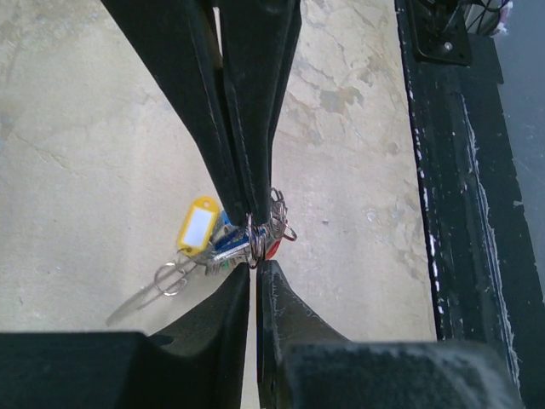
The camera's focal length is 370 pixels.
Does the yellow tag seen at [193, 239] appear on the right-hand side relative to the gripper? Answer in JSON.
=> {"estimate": false}
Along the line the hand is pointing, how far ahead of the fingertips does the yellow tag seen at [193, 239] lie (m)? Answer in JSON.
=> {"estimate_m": 0.081}
